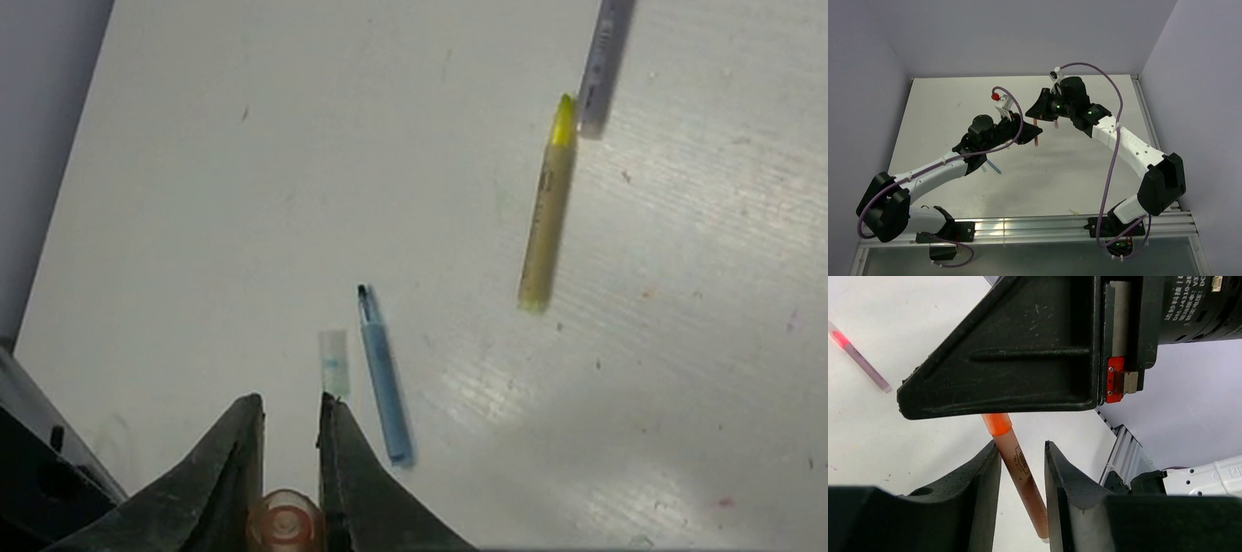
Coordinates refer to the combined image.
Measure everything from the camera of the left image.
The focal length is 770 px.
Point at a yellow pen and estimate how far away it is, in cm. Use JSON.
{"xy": [548, 203], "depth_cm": 37.0}
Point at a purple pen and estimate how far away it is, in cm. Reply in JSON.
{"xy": [618, 3], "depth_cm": 35.6}
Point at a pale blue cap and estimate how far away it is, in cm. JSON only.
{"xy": [335, 365], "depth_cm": 46.5}
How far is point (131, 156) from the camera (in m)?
0.634
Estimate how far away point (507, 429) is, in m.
0.386
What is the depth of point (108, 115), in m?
0.662
